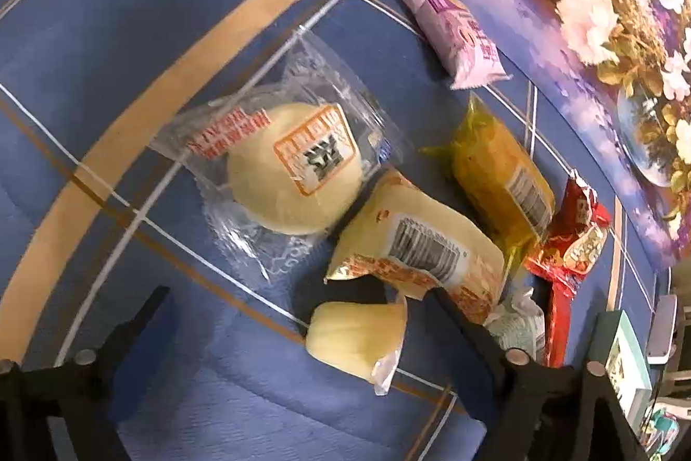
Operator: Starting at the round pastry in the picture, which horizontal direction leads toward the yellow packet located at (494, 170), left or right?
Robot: Right
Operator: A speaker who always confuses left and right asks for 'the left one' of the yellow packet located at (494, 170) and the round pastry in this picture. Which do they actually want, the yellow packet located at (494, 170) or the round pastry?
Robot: The yellow packet
